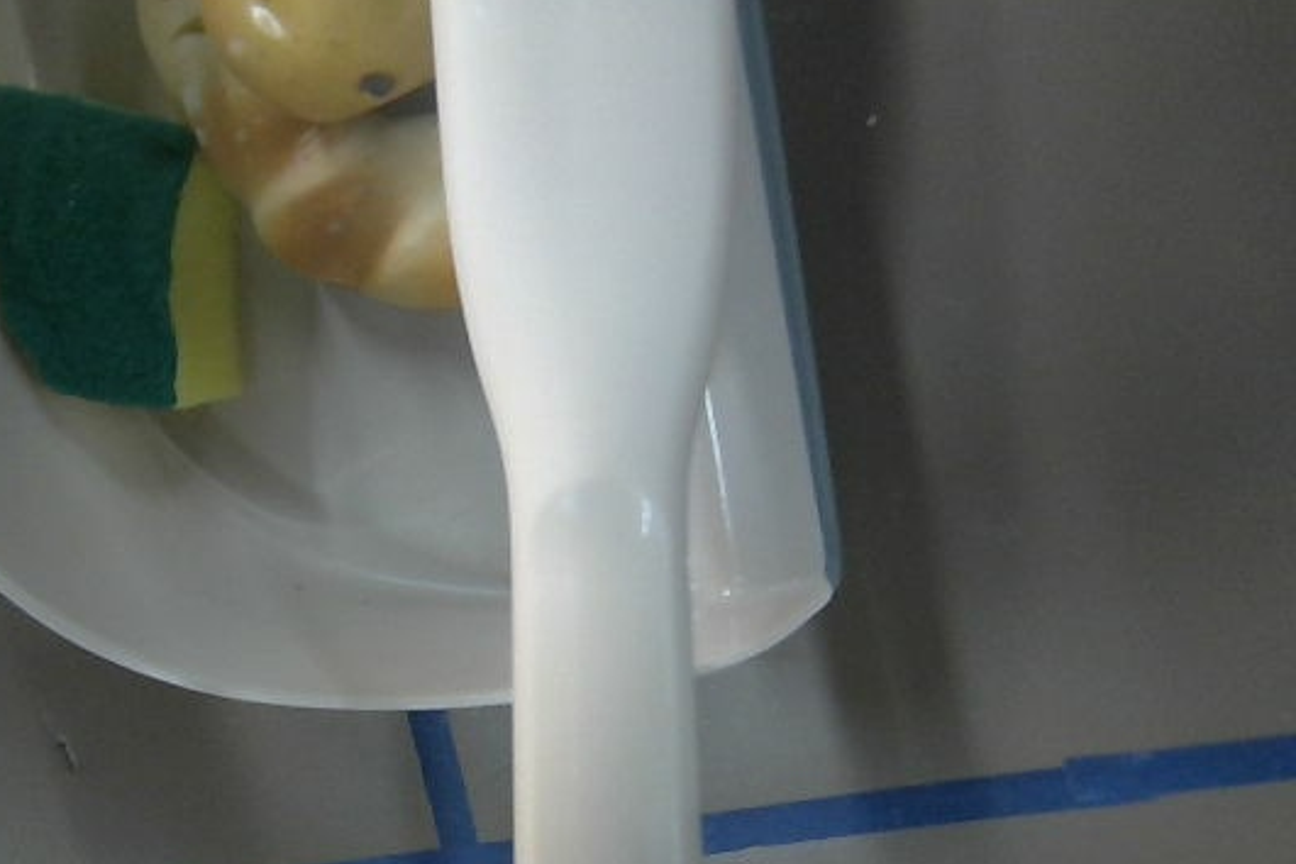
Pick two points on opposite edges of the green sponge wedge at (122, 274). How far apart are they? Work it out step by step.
Real size ≈ 6.4 cm
Edge pixels: (61, 96), (168, 405)
Apparent size = √((168 − 61)² + (405 − 96)²) = 327 px
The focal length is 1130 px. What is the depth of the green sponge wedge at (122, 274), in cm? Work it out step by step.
Distance from the camera = focal length × real size / apparent size = 1130 × 6.4 / 327 = 22.1 cm
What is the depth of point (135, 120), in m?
0.229
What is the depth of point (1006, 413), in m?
0.224
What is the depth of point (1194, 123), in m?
0.205
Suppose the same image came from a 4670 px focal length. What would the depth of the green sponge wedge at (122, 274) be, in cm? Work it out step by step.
Distance from the camera = focal length × real size / apparent size = 4670 × 6.4 / 327 = 91.4 cm
